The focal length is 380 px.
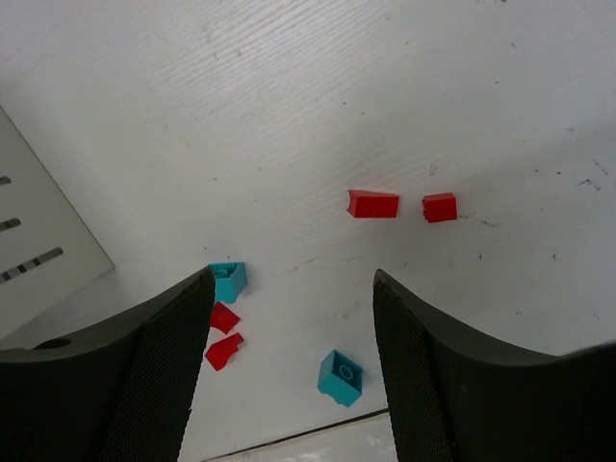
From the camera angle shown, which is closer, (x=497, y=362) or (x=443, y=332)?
(x=497, y=362)

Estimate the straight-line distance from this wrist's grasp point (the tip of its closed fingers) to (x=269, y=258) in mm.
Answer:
158

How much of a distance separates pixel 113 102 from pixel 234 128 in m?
0.096

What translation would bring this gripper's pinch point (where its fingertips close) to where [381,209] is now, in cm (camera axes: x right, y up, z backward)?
(5.8, 3.6, -11.6)

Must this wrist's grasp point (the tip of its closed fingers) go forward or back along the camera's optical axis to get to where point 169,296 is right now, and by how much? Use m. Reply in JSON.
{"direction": "back", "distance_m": 0.037}

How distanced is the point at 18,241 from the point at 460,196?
0.313 meters

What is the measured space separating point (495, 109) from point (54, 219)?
0.335m

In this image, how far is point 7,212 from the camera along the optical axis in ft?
0.864

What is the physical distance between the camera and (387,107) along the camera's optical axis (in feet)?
0.836

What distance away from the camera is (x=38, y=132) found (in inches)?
11.76

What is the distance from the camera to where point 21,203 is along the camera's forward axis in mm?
276

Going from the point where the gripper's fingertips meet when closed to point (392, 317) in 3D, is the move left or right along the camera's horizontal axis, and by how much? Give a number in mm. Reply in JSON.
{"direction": "right", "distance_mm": 32}

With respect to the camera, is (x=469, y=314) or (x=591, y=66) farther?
(x=469, y=314)

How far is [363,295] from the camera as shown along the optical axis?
30.4 cm

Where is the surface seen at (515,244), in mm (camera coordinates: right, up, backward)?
(151, -6, -272)

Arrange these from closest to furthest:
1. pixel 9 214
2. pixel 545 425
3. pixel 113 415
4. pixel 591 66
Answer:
pixel 545 425
pixel 113 415
pixel 591 66
pixel 9 214

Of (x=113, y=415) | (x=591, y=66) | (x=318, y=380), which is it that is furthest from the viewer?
(x=318, y=380)

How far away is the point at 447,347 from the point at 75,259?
1.006 feet

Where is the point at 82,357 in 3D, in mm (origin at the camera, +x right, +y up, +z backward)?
(-40, -21, -65)

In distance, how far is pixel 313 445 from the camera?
35.8cm

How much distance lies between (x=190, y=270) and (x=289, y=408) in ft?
0.524

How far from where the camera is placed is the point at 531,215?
0.865 ft

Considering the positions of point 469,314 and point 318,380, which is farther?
point 318,380

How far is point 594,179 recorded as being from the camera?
0.821 ft

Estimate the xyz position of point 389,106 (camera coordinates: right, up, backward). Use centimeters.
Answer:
(5.5, 8.8, -25.4)

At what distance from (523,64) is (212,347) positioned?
0.319m

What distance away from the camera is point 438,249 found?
282 mm
